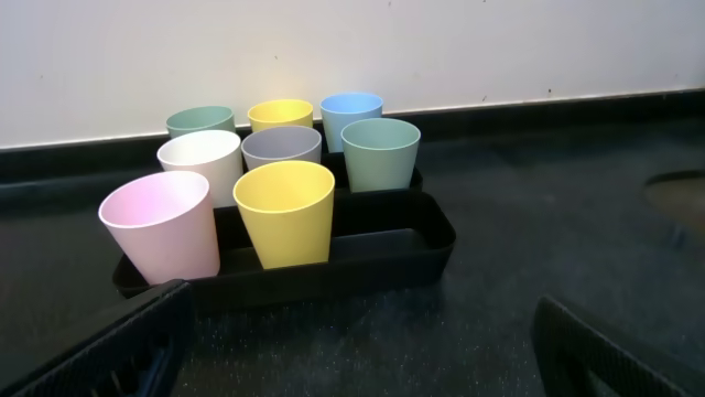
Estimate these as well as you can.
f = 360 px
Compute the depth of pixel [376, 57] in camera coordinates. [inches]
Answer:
Estimated at 18.0 inches.
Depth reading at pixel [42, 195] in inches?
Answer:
Maybe 17.5 inches.
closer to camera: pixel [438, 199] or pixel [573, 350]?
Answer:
That's pixel [573, 350].
